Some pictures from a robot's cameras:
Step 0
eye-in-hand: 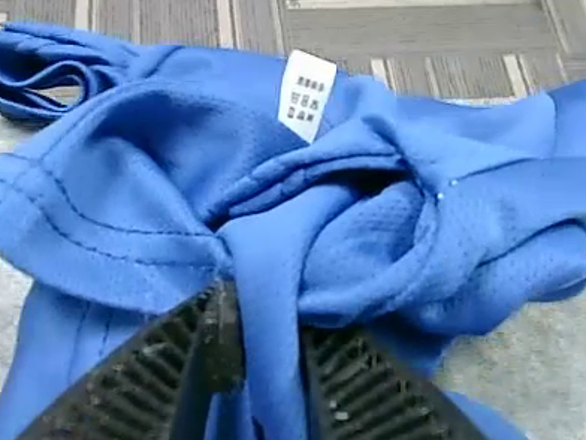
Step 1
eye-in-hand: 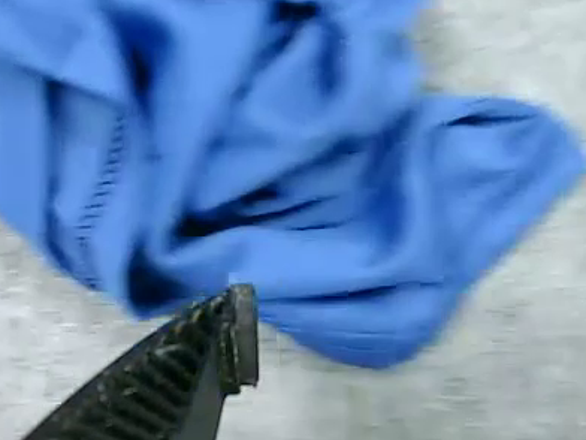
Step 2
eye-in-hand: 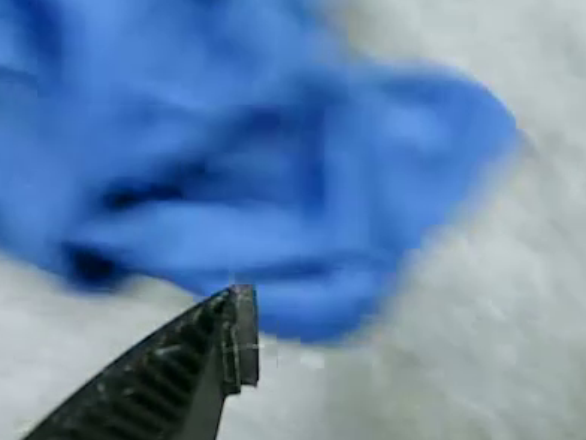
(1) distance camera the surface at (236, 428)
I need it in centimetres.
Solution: 22.5
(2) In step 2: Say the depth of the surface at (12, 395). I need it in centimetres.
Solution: 22.0
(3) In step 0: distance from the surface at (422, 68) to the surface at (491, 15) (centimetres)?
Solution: 16.1
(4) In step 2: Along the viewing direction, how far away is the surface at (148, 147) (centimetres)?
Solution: 22.2
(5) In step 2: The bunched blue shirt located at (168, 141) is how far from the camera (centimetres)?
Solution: 22.3
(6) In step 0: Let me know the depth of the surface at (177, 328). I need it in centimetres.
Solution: 11.3
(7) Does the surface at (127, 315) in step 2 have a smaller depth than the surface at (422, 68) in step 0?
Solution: yes
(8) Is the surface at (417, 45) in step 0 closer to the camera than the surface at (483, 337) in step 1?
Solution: no
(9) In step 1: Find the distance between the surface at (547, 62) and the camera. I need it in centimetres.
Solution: 23.1
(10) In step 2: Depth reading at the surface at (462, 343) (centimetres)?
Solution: 22.5
